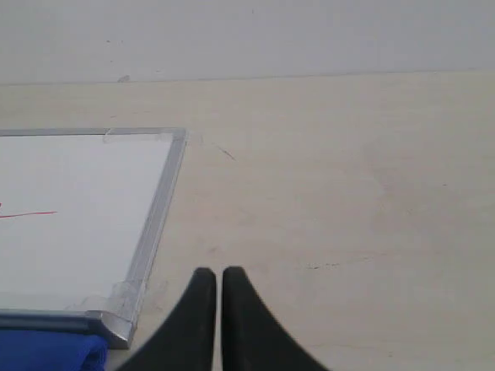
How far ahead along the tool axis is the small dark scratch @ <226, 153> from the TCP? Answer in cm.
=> 37.5 centimetres.
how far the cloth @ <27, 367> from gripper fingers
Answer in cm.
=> 19.5 centimetres.
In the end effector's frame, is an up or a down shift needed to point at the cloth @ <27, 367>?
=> Down.
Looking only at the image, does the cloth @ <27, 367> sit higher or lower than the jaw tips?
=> Lower.
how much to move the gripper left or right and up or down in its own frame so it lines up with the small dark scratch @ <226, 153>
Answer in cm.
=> 0.8 centimetres to the right, 6.4 centimetres down.
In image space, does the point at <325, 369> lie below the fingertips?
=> Yes.
